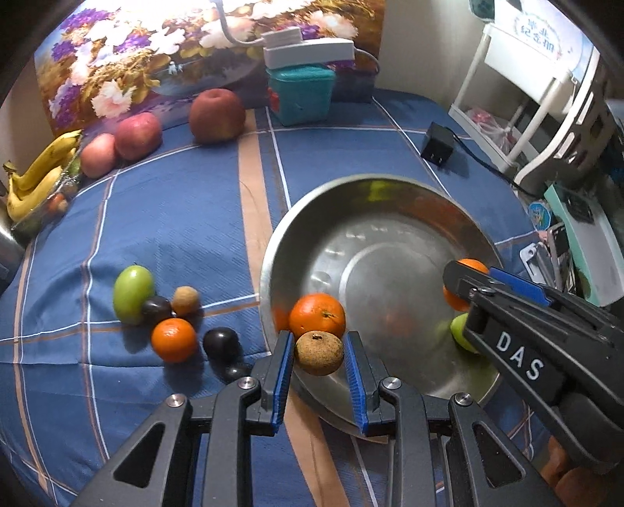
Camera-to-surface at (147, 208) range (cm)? ~21.6 cm.
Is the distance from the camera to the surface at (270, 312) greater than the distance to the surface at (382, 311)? No.
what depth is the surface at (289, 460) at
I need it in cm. ~14.3 cm.
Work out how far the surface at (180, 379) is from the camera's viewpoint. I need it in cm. ~15.9 cm.
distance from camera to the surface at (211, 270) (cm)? ~19.6 cm.
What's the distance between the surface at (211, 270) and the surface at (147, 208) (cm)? ~12.5 cm.
